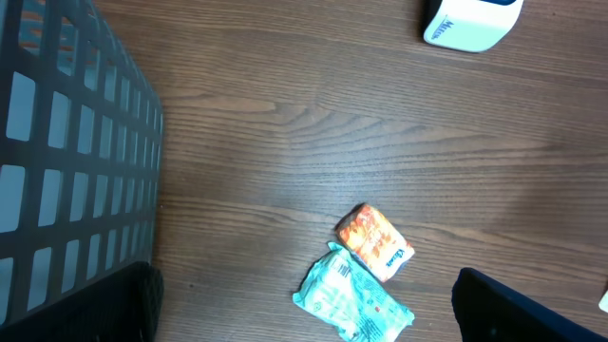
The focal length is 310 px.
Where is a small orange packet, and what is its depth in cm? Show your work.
Location: (368, 234)
Endpoints: (349, 215), (400, 267)
Span in the image = sqrt((400 - 349)^2 + (267 - 215)^2) = 73 px
Physical span ≈ 8.0 cm
Distance from the camera = focal length * physical span / span in the image = 310 * 8.0 / 73 = 34.0 cm
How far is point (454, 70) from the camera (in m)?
0.391
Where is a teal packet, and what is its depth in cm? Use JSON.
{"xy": [343, 295], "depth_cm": 33.6}
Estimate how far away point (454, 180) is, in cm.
38.1
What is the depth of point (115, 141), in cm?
20.7
